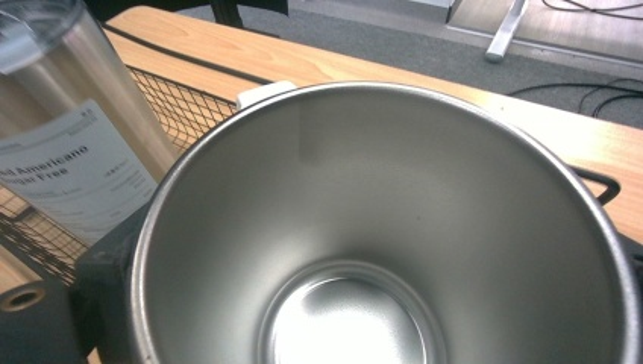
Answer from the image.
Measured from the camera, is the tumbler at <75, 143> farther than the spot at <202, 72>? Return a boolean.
false

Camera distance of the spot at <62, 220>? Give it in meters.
approx. 0.190 meters

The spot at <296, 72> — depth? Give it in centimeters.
approx. 38.1 centimeters

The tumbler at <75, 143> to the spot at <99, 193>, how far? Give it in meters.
approx. 0.035 meters

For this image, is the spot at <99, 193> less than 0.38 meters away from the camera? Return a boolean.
true

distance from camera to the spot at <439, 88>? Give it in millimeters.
approx. 346 millimeters

